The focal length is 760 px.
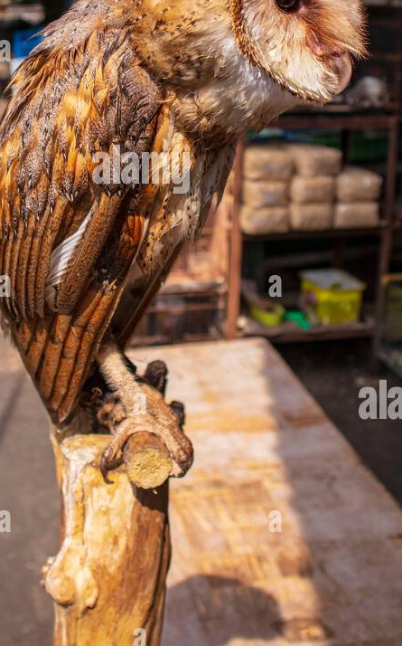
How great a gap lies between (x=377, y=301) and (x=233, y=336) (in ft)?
3.66

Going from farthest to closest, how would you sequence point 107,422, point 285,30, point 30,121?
point 107,422 → point 30,121 → point 285,30

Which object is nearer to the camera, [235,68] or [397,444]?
[235,68]

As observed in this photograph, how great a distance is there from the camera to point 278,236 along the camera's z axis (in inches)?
202

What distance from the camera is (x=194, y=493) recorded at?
3110 millimetres

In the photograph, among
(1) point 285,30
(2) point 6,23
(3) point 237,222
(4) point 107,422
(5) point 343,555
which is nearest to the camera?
(1) point 285,30

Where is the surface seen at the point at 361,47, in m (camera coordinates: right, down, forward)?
(0.31, -0.52, 1.41)

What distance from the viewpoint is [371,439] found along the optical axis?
5011mm

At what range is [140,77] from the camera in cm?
149

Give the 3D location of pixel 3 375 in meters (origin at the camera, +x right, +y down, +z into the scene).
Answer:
(-1.39, 0.36, 5.34)

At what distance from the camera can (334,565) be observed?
283 cm

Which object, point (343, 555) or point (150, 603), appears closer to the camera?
point (150, 603)

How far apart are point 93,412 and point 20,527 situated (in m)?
2.09

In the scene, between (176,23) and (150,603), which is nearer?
(176,23)

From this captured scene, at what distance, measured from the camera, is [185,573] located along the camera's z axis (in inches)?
108

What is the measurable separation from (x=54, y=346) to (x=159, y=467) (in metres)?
0.42

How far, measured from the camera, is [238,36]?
4.38ft

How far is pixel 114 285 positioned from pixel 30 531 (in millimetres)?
2483

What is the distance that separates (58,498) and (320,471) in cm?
162

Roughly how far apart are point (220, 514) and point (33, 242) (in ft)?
5.36

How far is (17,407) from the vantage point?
16.3 ft

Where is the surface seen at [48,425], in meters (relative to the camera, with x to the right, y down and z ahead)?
(-0.96, 0.63, 4.83)

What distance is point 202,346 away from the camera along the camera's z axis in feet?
14.0
